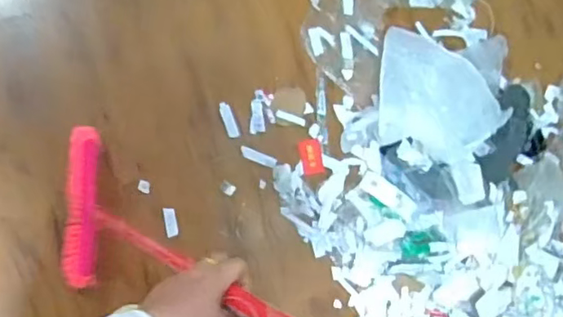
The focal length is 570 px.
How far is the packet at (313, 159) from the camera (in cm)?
138.1
